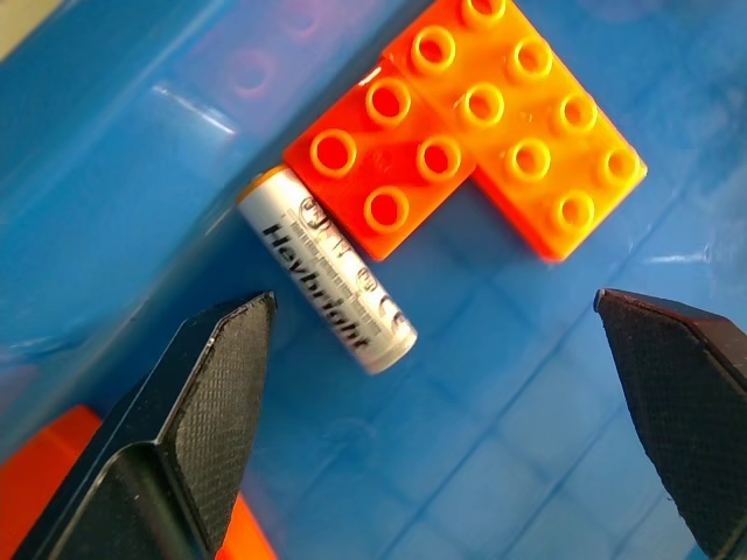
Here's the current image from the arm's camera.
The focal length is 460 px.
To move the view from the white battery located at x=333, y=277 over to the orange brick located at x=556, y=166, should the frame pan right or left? Right
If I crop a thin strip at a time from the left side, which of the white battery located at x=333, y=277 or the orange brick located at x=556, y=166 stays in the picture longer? The orange brick
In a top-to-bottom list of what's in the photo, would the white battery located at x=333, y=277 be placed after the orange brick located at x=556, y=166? Yes
